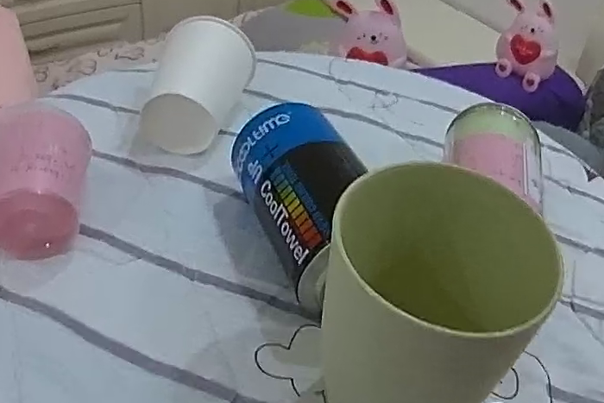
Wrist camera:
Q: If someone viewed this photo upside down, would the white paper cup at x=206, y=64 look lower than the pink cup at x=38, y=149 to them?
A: yes
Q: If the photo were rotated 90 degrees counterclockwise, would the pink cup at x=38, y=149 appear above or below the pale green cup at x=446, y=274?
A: below
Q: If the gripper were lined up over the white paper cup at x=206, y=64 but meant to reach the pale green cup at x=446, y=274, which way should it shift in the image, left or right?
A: right
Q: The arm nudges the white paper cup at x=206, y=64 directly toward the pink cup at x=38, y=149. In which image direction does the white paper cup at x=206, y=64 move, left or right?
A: left
